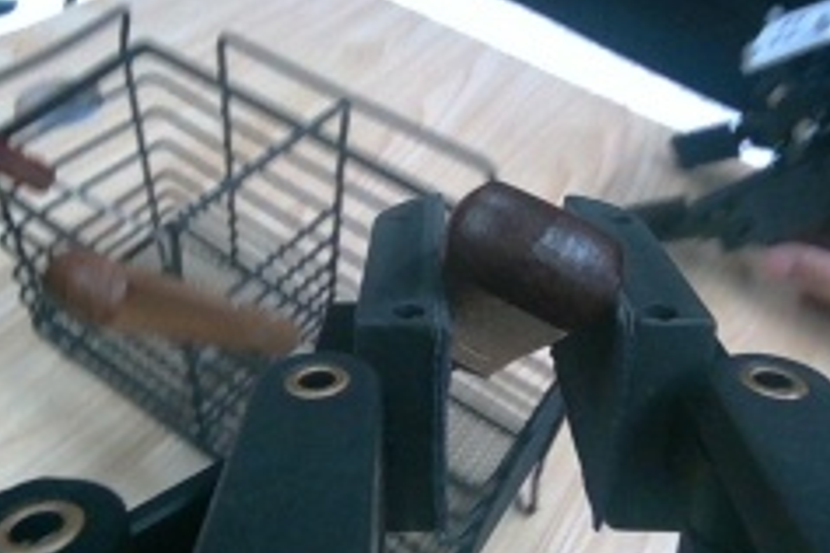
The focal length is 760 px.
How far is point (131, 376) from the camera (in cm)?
32.9
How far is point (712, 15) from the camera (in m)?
1.287
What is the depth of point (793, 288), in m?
0.423
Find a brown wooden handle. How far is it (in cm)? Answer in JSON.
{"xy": [127, 299], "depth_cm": 12.8}
